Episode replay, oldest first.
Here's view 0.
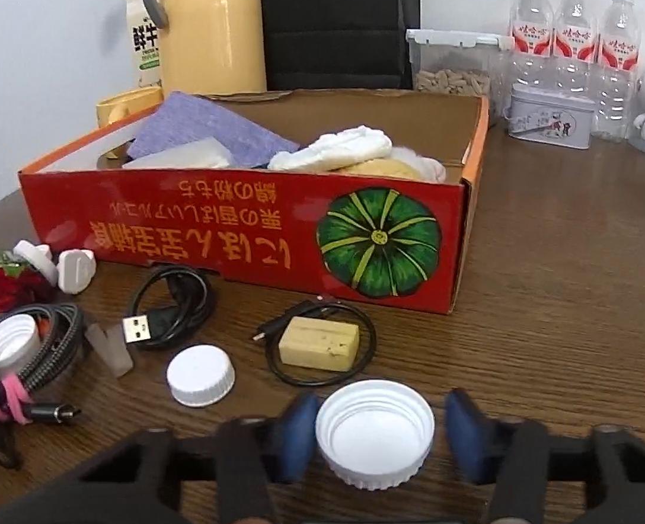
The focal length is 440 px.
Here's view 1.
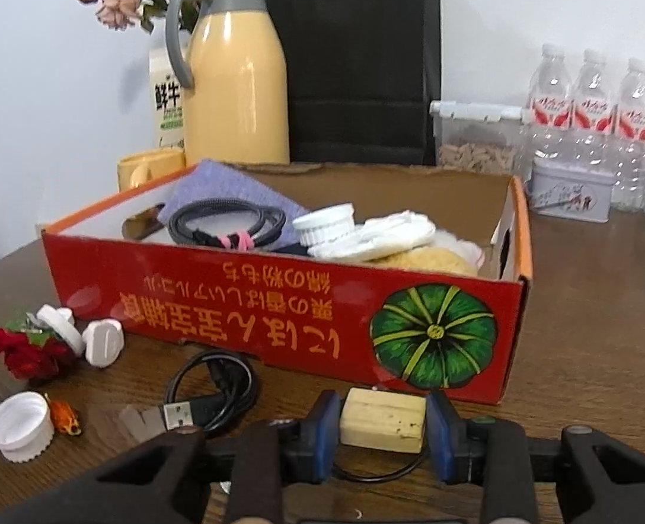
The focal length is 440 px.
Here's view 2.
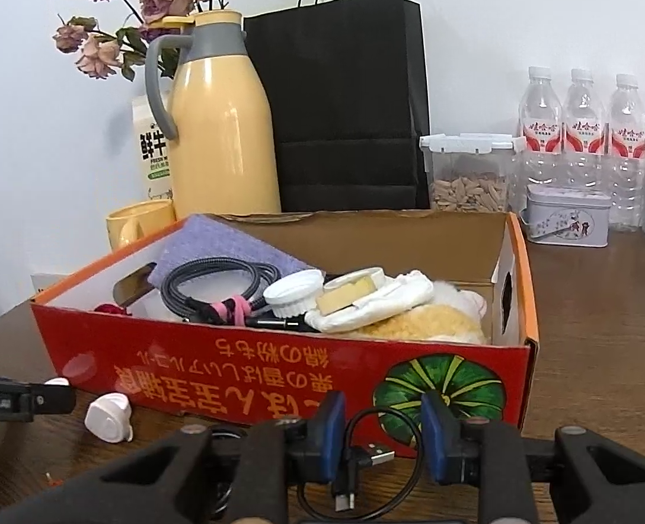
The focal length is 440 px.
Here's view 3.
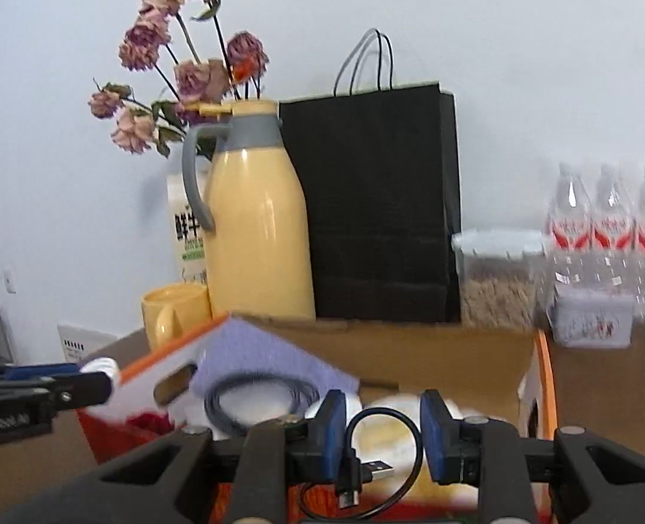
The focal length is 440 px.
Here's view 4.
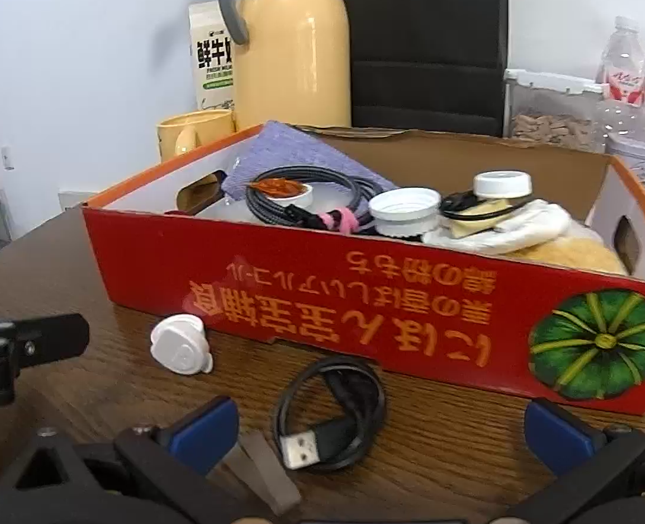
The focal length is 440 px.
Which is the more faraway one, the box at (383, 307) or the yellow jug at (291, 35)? yellow jug
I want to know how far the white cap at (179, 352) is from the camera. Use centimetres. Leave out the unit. 20.5
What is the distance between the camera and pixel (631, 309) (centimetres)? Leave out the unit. 13.6
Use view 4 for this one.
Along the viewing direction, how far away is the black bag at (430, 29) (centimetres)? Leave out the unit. 48.3
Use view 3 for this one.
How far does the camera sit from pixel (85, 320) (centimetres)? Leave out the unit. 117.2
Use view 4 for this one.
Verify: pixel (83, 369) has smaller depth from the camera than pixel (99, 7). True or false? true
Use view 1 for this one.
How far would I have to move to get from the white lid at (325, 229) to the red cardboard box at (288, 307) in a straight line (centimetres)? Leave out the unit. 7.2
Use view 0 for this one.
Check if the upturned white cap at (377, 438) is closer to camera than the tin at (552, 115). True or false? true
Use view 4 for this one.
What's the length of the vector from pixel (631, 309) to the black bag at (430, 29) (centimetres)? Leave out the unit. 46.5
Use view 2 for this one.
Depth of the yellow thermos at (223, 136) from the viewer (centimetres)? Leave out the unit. 49.9
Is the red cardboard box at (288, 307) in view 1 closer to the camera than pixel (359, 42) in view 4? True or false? true
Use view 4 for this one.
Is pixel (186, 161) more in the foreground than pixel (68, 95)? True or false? true
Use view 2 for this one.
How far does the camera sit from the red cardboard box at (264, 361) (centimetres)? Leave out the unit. 20.5
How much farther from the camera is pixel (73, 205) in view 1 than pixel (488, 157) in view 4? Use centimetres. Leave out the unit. 75.4
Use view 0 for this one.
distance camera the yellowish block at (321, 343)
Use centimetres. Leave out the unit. 18.8
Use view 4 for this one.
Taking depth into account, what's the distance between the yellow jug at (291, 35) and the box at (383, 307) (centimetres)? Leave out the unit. 36.5
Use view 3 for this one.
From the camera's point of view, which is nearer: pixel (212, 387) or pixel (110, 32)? pixel (212, 387)
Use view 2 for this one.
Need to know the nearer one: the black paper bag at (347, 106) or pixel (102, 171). black paper bag at (347, 106)
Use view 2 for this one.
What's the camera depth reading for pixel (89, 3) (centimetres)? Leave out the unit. 80.2
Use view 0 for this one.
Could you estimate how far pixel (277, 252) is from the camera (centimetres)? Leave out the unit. 23.0
